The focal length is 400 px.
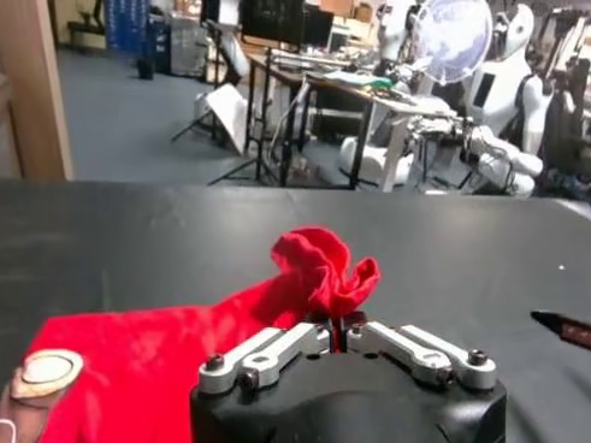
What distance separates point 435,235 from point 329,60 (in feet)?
9.286

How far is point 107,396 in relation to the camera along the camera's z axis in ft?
0.853

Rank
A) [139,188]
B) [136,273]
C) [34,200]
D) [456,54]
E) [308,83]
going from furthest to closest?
[308,83], [456,54], [139,188], [34,200], [136,273]

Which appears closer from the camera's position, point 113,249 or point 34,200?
point 113,249

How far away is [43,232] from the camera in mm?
445

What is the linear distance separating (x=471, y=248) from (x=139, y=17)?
7.404 m

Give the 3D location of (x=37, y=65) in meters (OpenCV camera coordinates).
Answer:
(-0.554, -0.336, 0.879)

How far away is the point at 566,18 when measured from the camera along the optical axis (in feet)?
6.555

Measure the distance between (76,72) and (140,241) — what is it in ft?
17.998

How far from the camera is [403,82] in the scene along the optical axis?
2.499 meters

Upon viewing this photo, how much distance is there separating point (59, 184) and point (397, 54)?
8.602 feet

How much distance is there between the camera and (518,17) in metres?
1.685

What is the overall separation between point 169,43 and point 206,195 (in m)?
6.125

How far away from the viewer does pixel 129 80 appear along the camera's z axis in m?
5.111

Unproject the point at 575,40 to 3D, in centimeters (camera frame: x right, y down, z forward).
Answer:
(152.9, -98.6, 204.9)

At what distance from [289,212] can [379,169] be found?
238.3 centimetres

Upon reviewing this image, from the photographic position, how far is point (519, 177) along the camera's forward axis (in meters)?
1.793

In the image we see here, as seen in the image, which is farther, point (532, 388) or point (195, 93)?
point (195, 93)

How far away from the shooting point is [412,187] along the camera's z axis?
120.74 inches

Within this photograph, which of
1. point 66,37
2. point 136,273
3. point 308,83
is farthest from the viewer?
point 66,37

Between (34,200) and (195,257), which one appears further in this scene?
(34,200)

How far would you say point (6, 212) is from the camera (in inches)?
18.53

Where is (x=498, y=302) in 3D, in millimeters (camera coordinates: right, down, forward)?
(240, 96, 451)
